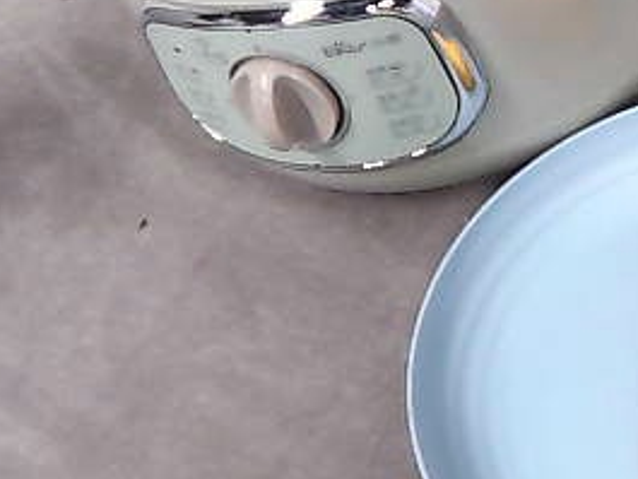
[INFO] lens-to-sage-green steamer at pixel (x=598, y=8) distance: 0.359m.
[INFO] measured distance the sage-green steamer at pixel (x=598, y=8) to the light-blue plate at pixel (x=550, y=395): 0.126m.
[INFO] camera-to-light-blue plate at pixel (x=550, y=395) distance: 0.360m.
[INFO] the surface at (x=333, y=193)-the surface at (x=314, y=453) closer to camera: The surface at (x=314, y=453).
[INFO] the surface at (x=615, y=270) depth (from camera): 0.378m.
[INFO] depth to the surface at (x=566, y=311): 0.376m.
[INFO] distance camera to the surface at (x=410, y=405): 0.359m.
